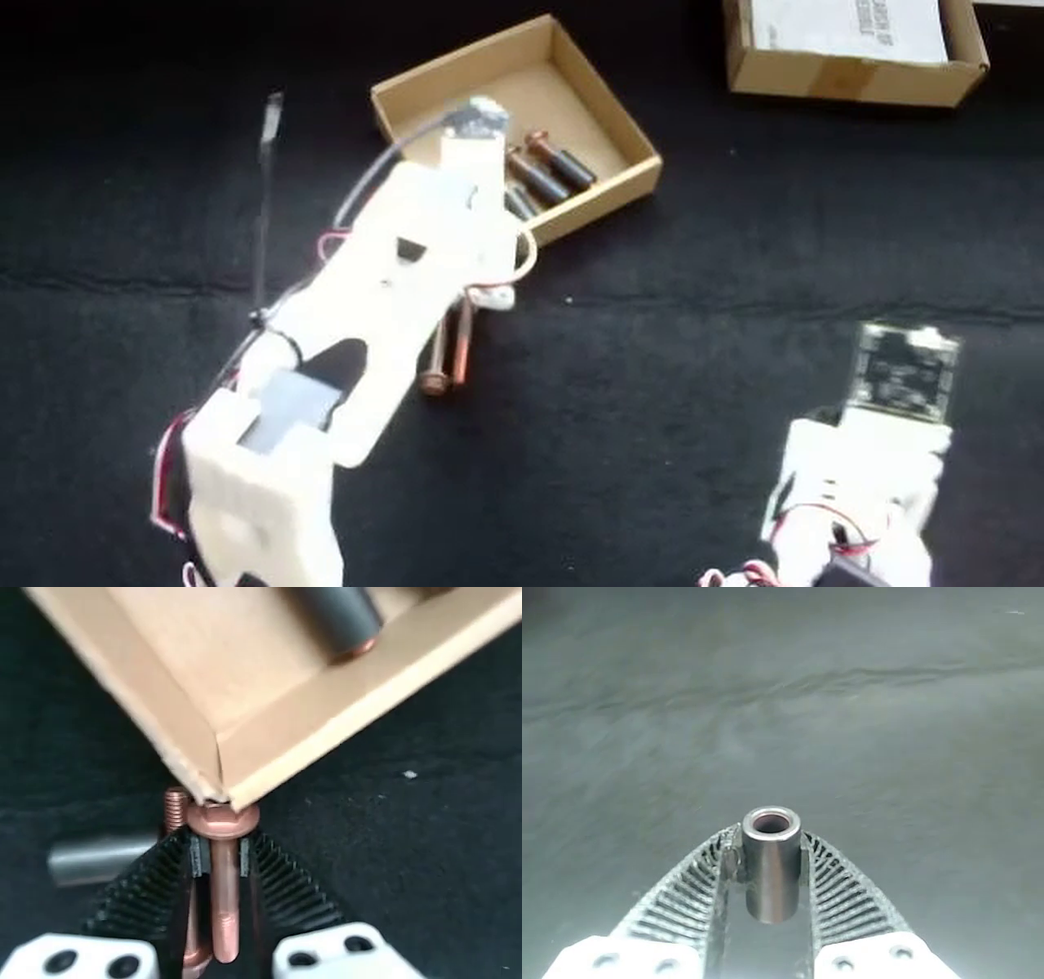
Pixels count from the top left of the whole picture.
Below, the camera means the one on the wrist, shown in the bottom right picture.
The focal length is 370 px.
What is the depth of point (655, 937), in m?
0.082
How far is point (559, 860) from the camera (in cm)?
18.6
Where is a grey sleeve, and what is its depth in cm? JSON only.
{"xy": [770, 868], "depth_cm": 12.1}
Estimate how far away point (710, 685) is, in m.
0.240
